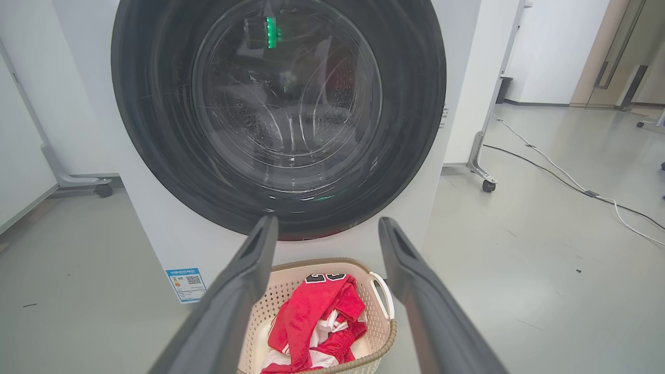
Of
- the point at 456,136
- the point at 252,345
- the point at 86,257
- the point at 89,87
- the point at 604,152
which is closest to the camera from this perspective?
the point at 89,87

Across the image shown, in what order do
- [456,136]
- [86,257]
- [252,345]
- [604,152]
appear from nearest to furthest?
1. [252,345]
2. [86,257]
3. [456,136]
4. [604,152]

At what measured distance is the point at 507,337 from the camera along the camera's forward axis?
1.781 feet

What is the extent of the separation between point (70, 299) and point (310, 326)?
2.084ft

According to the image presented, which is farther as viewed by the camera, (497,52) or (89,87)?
(497,52)

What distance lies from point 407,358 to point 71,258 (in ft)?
3.111

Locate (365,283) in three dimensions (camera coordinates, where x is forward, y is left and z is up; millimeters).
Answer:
(522, -67, -206)

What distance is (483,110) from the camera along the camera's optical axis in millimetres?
1099

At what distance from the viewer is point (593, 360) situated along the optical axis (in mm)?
491

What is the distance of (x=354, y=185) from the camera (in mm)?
458

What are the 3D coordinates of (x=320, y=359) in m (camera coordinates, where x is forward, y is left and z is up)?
(0.437, 0.021, -0.306)

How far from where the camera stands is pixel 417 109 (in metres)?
0.395

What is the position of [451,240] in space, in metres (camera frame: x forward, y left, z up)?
(0.828, -0.384, -0.187)

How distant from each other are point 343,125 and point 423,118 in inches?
5.51

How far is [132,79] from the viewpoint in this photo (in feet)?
1.019

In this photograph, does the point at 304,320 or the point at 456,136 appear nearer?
the point at 304,320

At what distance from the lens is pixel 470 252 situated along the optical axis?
30.74 inches

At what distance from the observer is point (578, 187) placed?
1172 millimetres

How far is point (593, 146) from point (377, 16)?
2.281 meters

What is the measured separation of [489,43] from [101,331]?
145.7 cm

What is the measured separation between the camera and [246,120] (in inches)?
17.38

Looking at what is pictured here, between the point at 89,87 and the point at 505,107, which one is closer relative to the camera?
the point at 89,87

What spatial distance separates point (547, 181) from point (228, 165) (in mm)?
1456
